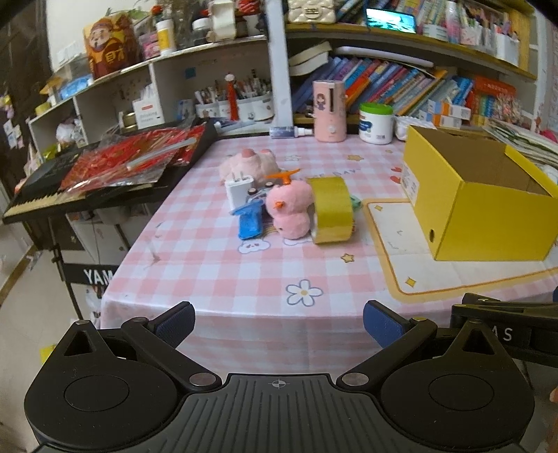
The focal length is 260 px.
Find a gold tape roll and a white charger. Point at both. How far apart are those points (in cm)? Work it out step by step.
Gold tape roll: pixel (331, 209), depth ~ 29.3 cm
White charger: pixel (239, 190), depth ~ 39.7 cm
Difference in the image plane ~ 12.9 cm
Depth difference = 39.7 - 29.3 = 10.4 cm
Distance = sqrt(difference in the image plane**2 + depth difference**2) = sqrt(12.9**2 + 10.4**2) = 16.6 cm
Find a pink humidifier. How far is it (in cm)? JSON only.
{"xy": [330, 112], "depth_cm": 59.5}
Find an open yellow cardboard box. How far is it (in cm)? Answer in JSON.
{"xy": [488, 213], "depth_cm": 24.1}
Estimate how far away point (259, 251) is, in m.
0.346
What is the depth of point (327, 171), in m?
0.516
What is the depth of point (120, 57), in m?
0.605
